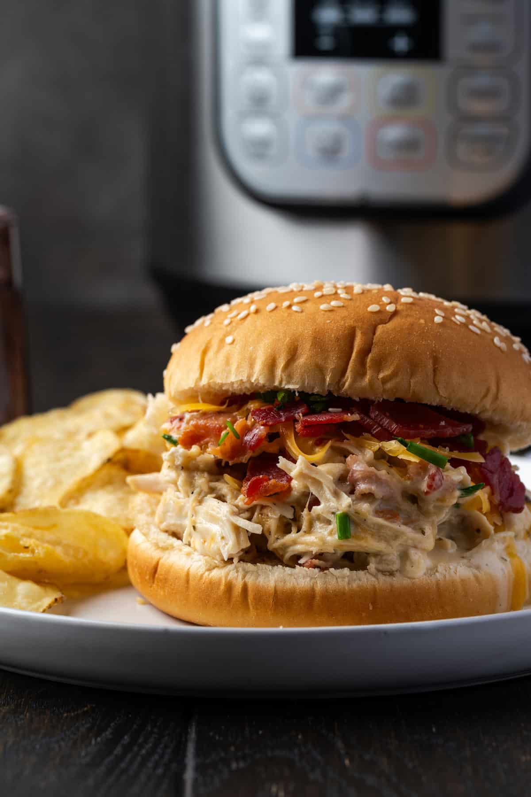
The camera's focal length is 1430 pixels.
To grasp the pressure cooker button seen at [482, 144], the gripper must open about 2.5 cm.
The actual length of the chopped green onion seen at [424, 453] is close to 1.6 cm.
